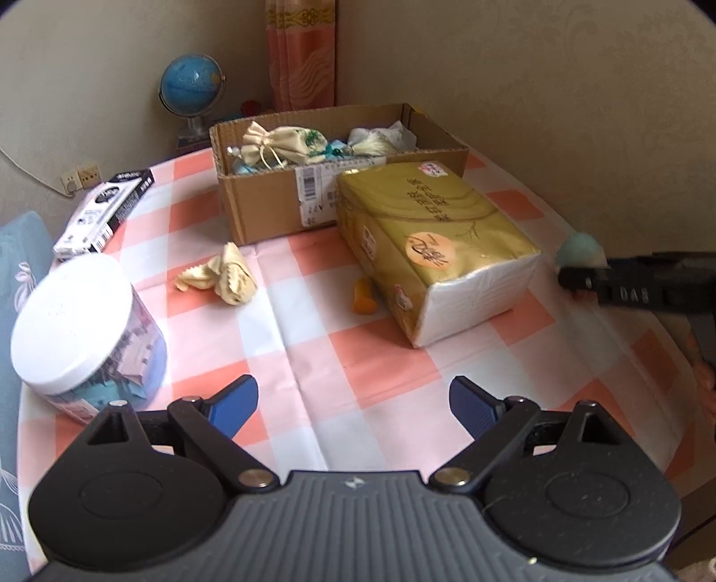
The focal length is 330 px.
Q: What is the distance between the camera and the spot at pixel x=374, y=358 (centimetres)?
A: 20.9 centimetres
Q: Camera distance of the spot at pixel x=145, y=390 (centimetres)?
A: 17.6 centimetres
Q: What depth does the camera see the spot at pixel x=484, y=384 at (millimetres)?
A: 197 millimetres
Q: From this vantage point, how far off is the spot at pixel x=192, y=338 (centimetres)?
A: 21.5 centimetres
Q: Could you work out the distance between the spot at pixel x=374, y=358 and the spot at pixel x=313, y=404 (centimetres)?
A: 4.9 centimetres
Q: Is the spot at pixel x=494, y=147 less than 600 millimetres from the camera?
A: yes
